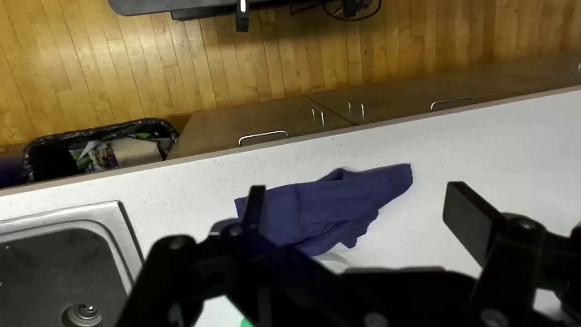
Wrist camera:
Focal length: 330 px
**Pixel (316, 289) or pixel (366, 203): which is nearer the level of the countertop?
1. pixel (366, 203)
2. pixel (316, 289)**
1. pixel (366, 203)

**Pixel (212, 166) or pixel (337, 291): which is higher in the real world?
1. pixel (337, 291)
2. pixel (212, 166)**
1. pixel (337, 291)

